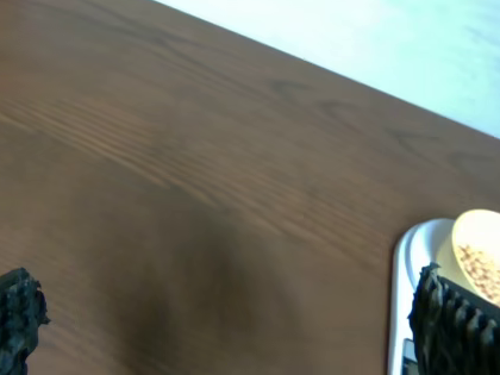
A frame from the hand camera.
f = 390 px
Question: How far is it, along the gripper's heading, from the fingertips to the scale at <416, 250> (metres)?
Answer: 0.253 m.

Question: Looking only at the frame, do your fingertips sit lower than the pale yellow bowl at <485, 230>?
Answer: Yes.

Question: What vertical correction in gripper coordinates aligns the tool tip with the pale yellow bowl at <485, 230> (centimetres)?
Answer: Down: 16.9 cm.

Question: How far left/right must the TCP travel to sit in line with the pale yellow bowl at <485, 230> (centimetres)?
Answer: Right: 26.6 cm.

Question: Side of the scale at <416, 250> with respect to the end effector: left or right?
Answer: Right.

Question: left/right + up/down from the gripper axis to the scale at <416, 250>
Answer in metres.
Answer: Right: 0.195 m; down: 0.191 m.

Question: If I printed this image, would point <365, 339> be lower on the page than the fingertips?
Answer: Yes.

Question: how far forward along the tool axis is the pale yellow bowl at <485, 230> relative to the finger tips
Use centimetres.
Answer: 25.9 cm.

